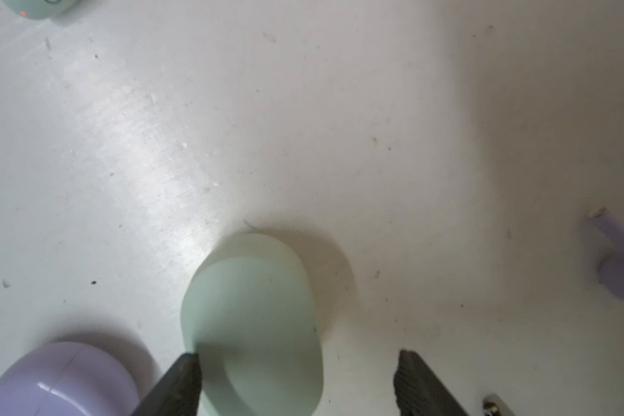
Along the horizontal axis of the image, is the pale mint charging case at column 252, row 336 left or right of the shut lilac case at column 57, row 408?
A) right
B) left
A
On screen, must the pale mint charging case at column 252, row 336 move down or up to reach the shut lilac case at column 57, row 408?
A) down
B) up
A
